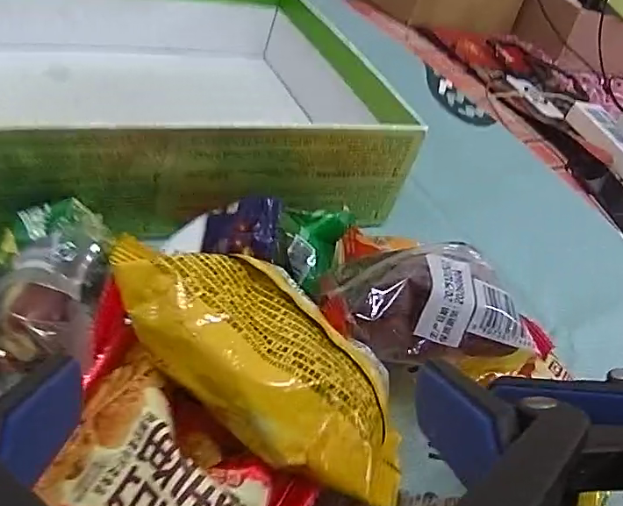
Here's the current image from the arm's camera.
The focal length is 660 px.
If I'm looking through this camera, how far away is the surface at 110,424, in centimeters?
18.7 cm
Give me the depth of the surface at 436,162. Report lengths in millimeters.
460 mm
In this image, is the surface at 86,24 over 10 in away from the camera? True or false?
True
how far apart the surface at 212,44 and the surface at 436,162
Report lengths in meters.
0.189 m
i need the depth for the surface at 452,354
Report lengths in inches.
9.8 in
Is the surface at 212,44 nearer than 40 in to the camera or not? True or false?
True
